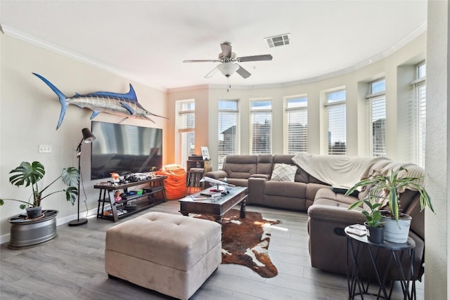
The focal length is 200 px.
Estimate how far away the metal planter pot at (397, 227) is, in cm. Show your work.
Opposite edges: (400, 213), (400, 243)
Actual size ≈ 20.0 cm
Size in the image = 243 − 213 = 30 px
Depth = focal length × actual size ÷ size in the image = 200 × 20.0 ÷ 30 = 133.3 cm
